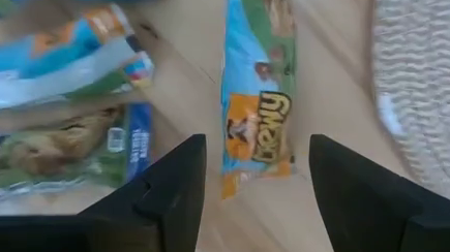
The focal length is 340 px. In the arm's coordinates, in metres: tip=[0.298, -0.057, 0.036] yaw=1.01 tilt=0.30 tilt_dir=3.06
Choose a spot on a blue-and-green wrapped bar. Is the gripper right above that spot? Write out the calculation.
Blue-and-green wrapped bar: pixel (259, 66)
Going straight down, the gripper lands at: (262, 131)
Offset right in the picture ≈ -0.002 m
Offset up in the picture ≈ 0.026 m
Picture right, in the arm's axes = (cos(yaw), sin(yaw)) = (cos(1.01), sin(1.01)) = (0.532, 0.847)
Picture up, in the arm's axes = (-sin(yaw), cos(yaw)) = (-0.847, 0.532)
Move = offset right × picture right + offset up × picture up = -0.002 × (0.532, 0.847) + 0.026 × (-0.847, 0.532) = (-0.023, 0.012) m
Goal = tip + move = (0.298, -0.057) + (-0.023, 0.012) = (0.275, -0.045) m
Length of the move = √((-0.023)² + 0.012²) = 0.026 m
Lined up (within 0.02 m)? 0.026 ≥ 0.02, so no
